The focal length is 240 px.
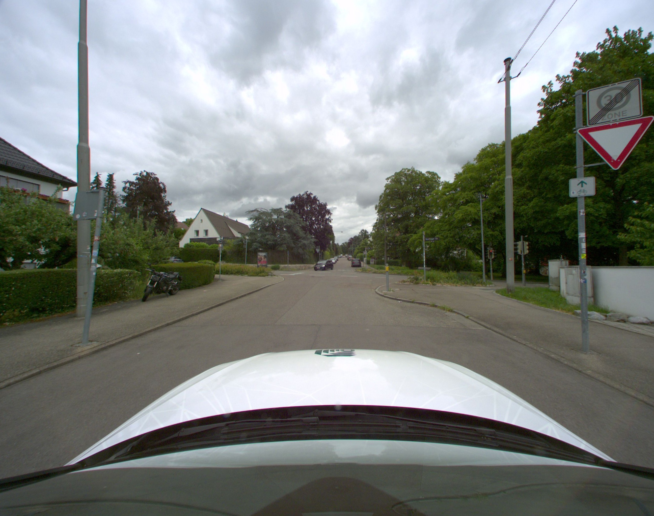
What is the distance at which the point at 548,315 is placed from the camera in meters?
5.97

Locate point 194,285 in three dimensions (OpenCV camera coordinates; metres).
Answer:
(-7.10, 1.49, 12.70)

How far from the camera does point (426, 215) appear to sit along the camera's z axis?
3692cm

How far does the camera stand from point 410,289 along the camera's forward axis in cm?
1100

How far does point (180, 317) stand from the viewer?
660 centimetres

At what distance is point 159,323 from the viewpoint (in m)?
5.85

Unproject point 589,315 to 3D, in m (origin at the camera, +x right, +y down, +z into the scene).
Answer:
(6.08, 1.38, 5.78)

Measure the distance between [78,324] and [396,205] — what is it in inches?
1486

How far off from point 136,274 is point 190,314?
170 inches

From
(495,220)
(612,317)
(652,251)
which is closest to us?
(612,317)

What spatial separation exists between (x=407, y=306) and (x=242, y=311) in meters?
4.96

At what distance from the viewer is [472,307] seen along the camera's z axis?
7.16 metres

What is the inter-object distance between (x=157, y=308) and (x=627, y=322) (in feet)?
39.2

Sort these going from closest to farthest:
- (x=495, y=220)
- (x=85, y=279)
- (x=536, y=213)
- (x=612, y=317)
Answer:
(x=612, y=317), (x=85, y=279), (x=536, y=213), (x=495, y=220)

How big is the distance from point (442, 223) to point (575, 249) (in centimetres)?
1590

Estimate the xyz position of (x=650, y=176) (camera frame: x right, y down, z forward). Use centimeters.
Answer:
(1426, -352, 1093)

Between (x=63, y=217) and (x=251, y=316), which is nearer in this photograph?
(x=251, y=316)

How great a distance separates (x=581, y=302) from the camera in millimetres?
6658

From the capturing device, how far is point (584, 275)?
688 centimetres

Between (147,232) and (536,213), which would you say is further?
(536,213)

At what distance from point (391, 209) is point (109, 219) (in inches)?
2263

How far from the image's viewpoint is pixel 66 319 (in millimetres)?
6156

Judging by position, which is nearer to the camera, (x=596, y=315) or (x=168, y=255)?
(x=596, y=315)
